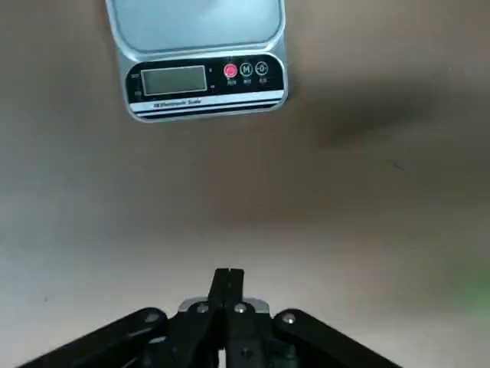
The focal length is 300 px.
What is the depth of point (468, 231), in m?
0.368
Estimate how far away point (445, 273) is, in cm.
37.3
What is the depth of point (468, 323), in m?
0.394
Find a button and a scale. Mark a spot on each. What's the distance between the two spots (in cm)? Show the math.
Button: at (261, 68), depth ≈ 27.3 cm
Scale: at (196, 57), depth ≈ 26.1 cm
Gap across the image ≈ 5.8 cm
Depth gap = 27.3 - 26.1 = 1.2 cm
Straight-line distance = √(gap across the image² + depth gap²) = √(5.8² + 1.2²) = 5.9 cm
